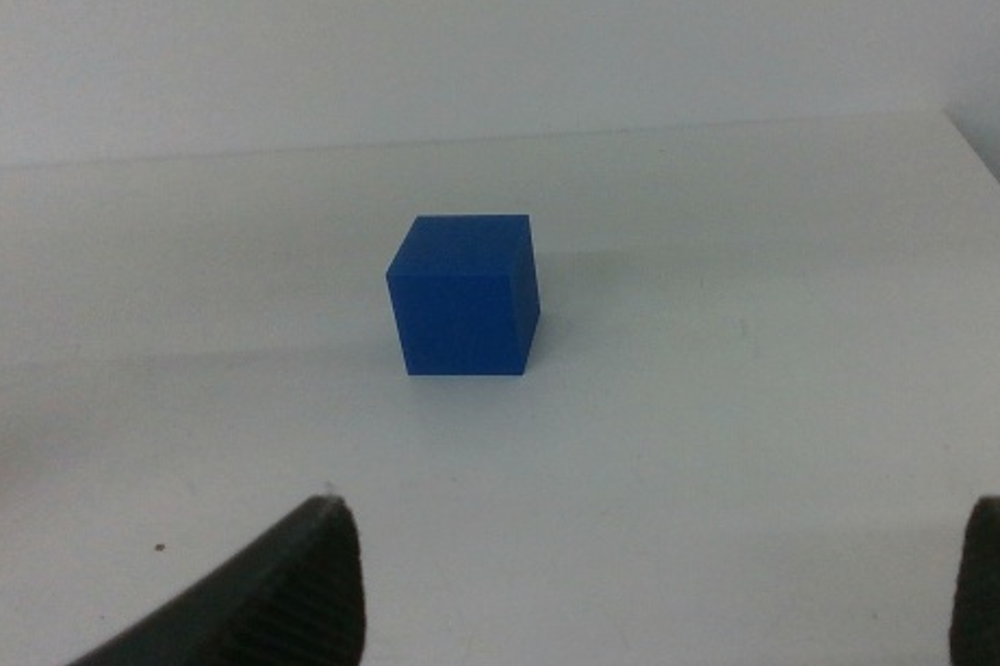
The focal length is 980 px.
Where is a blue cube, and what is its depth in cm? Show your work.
Pixel: (463, 276)
Edge pixels: (463, 215), (463, 374)
Span in the image = 374 - 215 = 159 px
True span ≈ 6.8 cm
Depth = focal length · true span / span in the image = 980 · 6.8 / 159 = 41.9 cm
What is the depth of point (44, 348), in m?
0.452
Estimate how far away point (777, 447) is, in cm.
36.5
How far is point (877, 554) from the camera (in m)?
0.319
